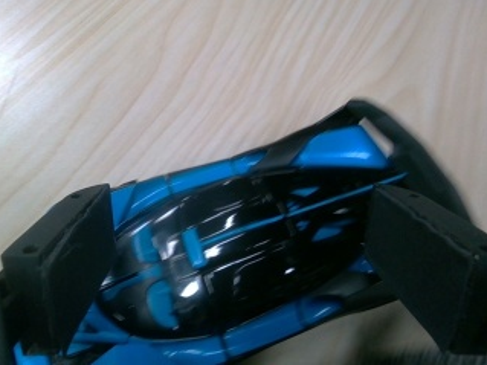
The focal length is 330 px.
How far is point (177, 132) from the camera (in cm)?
15.3
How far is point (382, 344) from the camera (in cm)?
11.8
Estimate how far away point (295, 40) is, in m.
0.18
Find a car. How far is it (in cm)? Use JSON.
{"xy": [241, 268], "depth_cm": 9.4}
